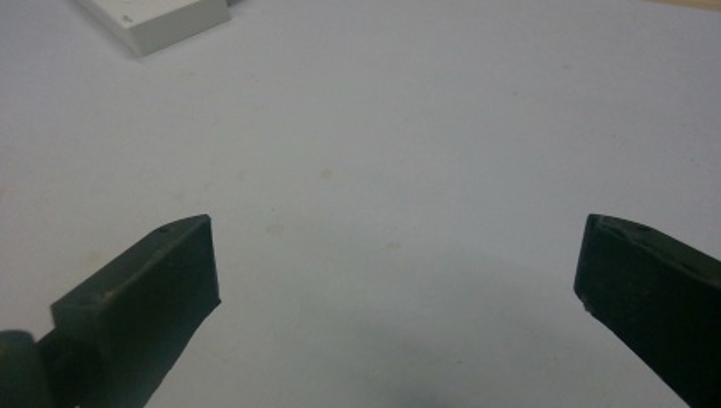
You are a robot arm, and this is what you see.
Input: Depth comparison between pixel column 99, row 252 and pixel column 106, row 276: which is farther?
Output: Pixel column 99, row 252.
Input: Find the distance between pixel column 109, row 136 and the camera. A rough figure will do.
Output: 24 cm.
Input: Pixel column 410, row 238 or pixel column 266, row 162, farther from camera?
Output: Pixel column 266, row 162.
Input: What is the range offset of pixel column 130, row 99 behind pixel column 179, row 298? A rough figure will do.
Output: 19 cm.
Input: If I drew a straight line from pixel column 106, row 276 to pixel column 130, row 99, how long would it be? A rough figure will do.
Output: 25 cm.
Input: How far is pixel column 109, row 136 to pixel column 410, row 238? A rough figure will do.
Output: 21 cm.
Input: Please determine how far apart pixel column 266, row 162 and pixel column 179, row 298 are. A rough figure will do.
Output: 14 cm.
